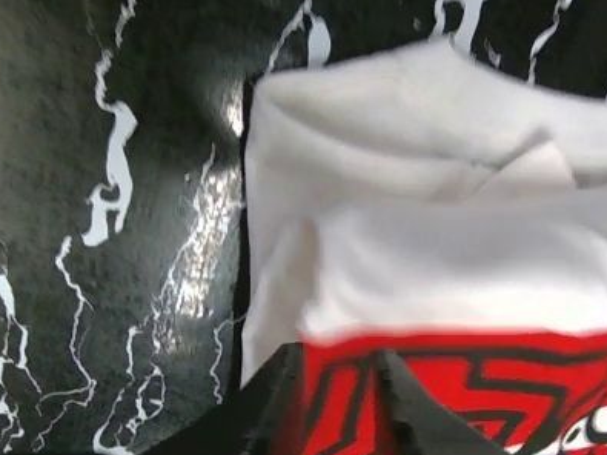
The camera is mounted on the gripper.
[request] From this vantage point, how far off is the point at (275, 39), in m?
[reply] 0.216 m.
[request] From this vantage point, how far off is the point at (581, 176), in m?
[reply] 0.268 m.
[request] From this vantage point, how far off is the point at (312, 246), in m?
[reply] 0.217 m.
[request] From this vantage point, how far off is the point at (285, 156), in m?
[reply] 0.228 m.
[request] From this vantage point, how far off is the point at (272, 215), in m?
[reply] 0.231 m.
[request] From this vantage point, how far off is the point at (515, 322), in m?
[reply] 0.232 m.
